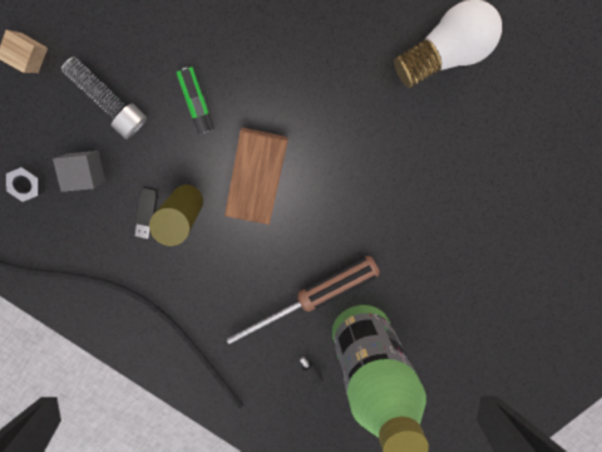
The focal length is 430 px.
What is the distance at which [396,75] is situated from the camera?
35.8cm

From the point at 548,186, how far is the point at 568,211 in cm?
3.2

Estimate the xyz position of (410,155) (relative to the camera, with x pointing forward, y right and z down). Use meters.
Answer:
(0.379, 0.093, -0.061)

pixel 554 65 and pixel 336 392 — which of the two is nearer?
pixel 554 65

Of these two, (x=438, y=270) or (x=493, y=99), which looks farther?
(x=438, y=270)

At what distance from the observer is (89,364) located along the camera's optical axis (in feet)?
3.75

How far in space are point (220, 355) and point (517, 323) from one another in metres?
0.29

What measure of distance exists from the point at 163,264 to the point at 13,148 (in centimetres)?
16.0

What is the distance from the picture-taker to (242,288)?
0.41m

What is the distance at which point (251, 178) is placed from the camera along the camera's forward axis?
34.8cm

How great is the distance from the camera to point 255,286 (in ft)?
1.34

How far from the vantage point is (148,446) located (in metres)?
1.24

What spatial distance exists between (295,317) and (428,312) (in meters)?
0.13

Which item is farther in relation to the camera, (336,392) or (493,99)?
(336,392)

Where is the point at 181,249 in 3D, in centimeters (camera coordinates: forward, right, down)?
(39.0, -11.0, 2.1)

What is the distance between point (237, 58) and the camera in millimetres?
343

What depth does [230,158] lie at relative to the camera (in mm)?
368
